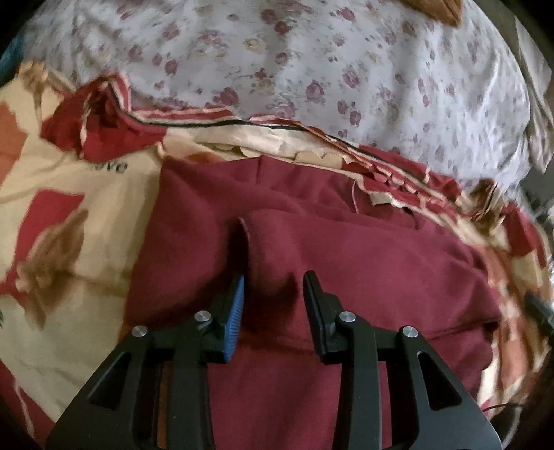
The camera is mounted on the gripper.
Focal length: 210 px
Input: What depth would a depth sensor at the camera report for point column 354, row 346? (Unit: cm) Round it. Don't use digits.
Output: Six centimetres
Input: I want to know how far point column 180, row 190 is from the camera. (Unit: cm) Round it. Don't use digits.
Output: Fifteen centimetres
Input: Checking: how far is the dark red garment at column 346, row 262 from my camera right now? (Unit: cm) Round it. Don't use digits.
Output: Fourteen centimetres
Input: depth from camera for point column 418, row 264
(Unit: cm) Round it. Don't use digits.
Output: Seventeen centimetres
